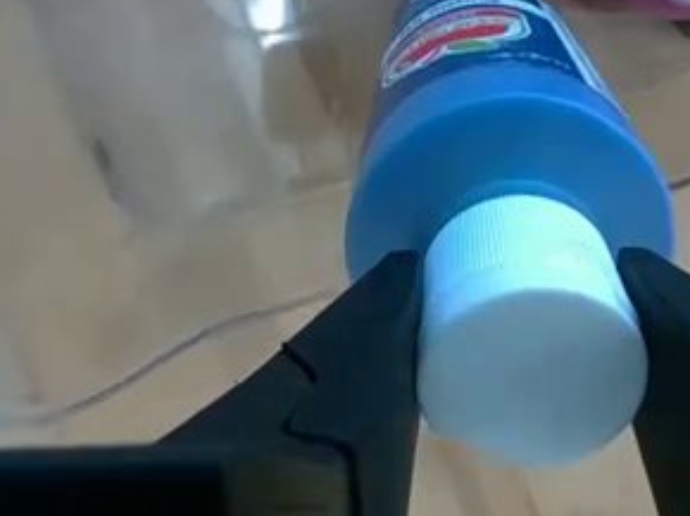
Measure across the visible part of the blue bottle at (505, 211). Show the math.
Physical size ≈ 4.7 cm
Edge pixels: (357, 181), (672, 246)
Apparent size = √((672 - 357)² + (246 - 181)²) = 322 px
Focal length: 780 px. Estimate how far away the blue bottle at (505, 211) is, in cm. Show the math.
Distance from the camera = focal length × physical size / apparent size = 780 × 4.7 / 322 = 11.4 cm
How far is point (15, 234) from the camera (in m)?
0.266
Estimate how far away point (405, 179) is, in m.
0.109
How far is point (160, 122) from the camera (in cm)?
26.2
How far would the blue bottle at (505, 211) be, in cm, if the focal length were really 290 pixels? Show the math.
Distance from the camera = focal length × physical size / apparent size = 290 × 4.7 / 322 = 4.2 cm
